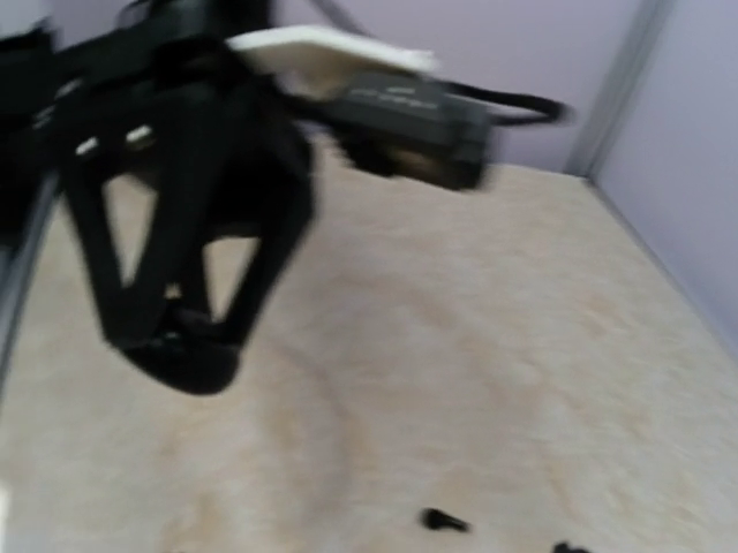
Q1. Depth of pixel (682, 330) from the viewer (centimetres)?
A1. 61.3 cm

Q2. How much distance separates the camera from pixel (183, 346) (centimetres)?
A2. 17.3 cm

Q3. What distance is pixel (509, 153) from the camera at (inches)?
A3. 35.0 in

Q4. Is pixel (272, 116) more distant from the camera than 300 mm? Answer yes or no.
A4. No

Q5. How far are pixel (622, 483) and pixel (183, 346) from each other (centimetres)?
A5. 37.8 cm

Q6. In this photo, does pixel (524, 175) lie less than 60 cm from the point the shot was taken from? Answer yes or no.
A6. No

